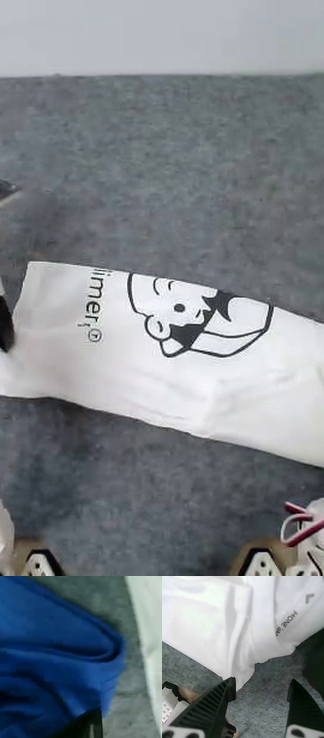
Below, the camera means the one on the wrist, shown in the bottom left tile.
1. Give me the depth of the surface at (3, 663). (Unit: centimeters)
about 12.0 centimeters
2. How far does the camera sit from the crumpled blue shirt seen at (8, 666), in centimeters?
about 12.0 centimeters
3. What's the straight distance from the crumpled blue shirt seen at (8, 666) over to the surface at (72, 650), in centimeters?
about 2.8 centimeters
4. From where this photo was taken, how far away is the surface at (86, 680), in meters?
about 0.117 meters
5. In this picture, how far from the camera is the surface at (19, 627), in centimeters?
about 11.6 centimeters
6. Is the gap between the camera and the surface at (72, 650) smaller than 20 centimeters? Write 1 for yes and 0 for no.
1
